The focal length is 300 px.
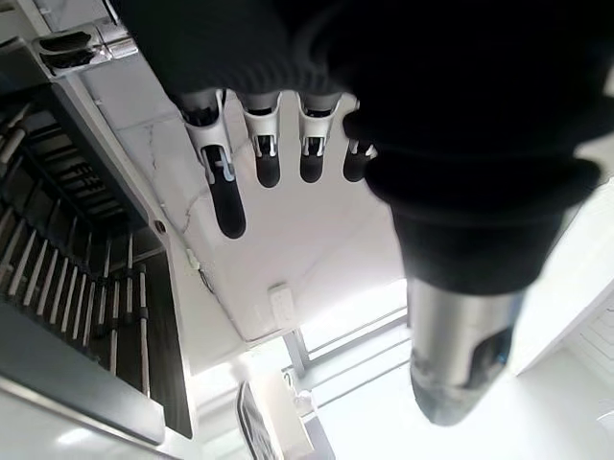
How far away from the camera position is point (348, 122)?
6.3cm

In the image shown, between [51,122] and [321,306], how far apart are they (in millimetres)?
953

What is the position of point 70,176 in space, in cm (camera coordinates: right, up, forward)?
(-31.5, 9.0, 39.3)

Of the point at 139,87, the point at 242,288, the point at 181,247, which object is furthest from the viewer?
the point at 242,288

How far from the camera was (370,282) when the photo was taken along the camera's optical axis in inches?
46.93

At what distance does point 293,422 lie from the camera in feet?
3.481

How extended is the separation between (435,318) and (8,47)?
0.451 meters

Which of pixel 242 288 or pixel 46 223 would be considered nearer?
pixel 46 223

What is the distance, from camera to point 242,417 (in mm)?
567

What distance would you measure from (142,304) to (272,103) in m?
0.334

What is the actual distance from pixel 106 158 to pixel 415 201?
46.5 centimetres

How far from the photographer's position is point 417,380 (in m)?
0.077

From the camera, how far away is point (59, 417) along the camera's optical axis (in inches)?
6.27

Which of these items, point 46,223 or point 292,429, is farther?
point 292,429

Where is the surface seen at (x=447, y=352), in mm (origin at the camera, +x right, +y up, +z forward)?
(31, -24, 68)

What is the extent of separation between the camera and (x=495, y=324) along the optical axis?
2.40 inches

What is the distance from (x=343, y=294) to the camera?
1.167 meters

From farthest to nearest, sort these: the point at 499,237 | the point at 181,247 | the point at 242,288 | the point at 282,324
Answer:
1. the point at 282,324
2. the point at 242,288
3. the point at 181,247
4. the point at 499,237

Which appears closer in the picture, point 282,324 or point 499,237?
point 499,237

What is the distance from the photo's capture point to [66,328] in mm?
298

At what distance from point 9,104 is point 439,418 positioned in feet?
1.566

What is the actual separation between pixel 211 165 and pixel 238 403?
0.595 meters

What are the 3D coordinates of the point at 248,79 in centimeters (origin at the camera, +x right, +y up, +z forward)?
(-1.5, 4.0, 7.2)
